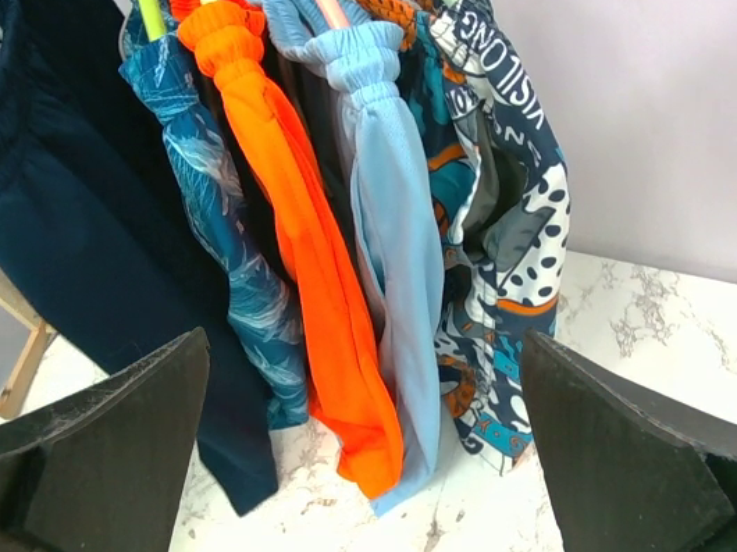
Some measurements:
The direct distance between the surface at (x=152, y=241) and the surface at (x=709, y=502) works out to 362 mm.
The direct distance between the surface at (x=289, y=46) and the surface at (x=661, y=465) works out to 305 mm.
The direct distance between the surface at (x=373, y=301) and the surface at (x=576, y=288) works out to 361 mm.
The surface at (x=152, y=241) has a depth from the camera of 371 mm.
